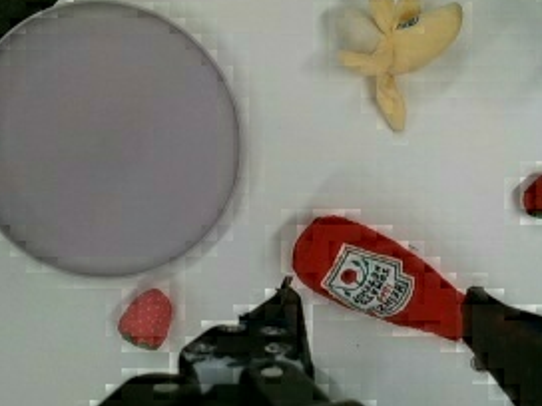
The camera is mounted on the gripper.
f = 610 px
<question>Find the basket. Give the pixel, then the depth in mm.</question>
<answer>I can't see the basket here.</answer>
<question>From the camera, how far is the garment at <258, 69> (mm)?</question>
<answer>No garment in view, so I can't say.</answer>
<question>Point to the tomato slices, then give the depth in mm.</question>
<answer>I can't tell, because I don't see any tomato slices.</answer>
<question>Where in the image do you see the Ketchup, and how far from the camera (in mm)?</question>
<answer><377, 285>, 523 mm</answer>
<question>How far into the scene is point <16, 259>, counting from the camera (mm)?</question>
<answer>It's roughly 551 mm from the lens.</answer>
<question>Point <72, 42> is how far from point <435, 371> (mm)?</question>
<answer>Close to 431 mm.</answer>
